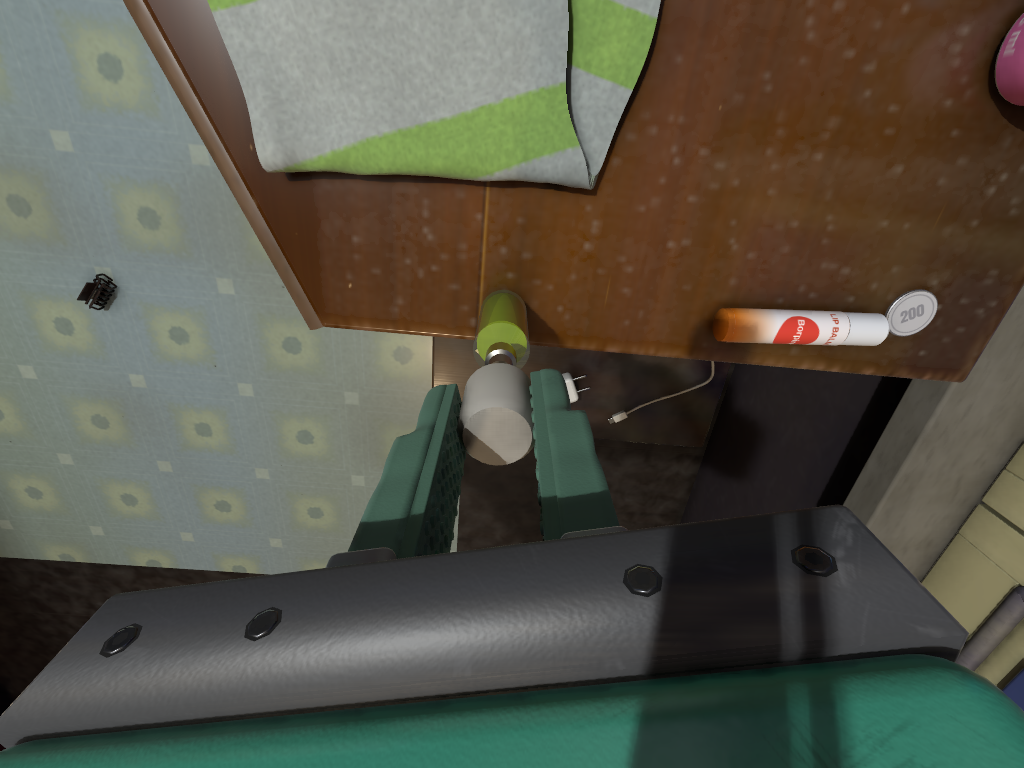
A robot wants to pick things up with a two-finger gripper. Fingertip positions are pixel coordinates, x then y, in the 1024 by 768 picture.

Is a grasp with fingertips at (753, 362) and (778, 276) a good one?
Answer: Yes

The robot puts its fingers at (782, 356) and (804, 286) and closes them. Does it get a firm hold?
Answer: Yes

